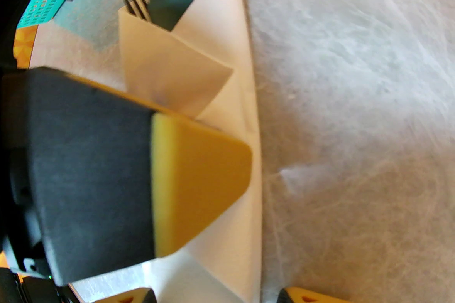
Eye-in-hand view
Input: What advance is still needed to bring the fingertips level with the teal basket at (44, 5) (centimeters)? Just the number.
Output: 24.7
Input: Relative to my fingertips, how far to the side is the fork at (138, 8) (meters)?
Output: left 0.040
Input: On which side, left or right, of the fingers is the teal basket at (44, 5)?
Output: left
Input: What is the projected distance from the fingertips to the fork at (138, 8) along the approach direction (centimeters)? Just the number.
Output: 7.7
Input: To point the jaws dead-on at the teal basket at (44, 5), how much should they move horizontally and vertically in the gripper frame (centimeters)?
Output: left 22.7, up 16.6
